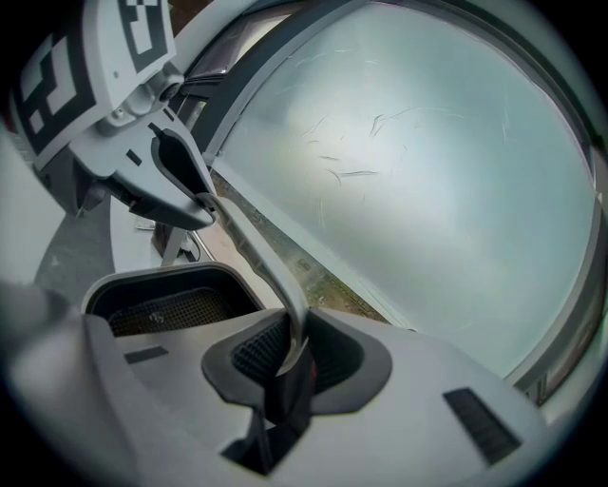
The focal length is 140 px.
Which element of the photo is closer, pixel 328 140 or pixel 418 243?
pixel 418 243

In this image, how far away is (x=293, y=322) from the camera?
3.82 inches

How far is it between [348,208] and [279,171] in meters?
0.220

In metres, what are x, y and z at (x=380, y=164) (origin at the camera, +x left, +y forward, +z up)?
(-0.178, 0.285, 0.172)

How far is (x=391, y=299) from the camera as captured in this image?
30.8cm

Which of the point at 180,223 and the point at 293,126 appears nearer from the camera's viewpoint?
the point at 180,223

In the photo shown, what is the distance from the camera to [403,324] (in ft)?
0.983

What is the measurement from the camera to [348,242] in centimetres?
33.7

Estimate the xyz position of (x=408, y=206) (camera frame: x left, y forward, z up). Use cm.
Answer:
(-23.6, 27.3, 7.1)

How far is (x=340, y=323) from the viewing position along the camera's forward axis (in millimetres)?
76

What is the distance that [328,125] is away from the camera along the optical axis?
31.6cm

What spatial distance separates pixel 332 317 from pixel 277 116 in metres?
0.531

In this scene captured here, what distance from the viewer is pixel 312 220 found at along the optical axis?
36.6 centimetres

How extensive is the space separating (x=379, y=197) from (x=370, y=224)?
0.213 ft

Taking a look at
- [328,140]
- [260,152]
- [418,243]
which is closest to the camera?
[418,243]

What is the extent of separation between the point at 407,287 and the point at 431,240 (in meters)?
0.126

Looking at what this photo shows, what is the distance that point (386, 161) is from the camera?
0.279 m

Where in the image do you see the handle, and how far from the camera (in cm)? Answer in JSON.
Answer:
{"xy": [255, 243], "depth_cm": 11.1}
